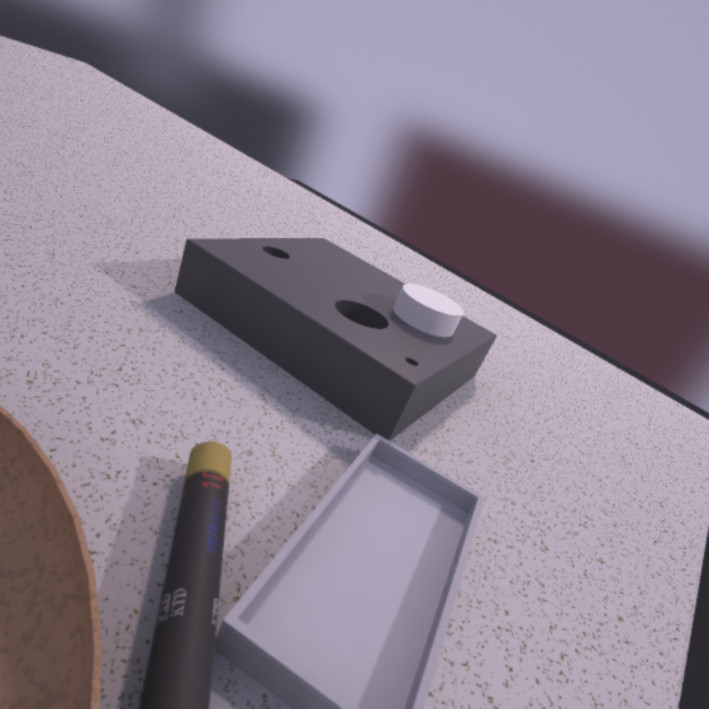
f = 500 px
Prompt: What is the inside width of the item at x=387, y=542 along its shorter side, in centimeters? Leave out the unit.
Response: 4

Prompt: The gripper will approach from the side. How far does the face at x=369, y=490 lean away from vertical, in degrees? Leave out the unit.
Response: 90

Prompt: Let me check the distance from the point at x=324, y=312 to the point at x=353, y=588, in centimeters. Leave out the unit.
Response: 12

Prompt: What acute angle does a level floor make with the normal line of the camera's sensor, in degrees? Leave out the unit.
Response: 25

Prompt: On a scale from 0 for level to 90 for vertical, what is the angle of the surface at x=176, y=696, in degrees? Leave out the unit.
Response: 6

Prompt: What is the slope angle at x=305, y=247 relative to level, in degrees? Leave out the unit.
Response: 0

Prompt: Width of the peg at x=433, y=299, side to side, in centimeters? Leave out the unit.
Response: 3

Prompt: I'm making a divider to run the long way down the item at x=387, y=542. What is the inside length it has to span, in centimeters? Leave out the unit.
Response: 9

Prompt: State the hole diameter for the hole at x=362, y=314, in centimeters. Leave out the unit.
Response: 3

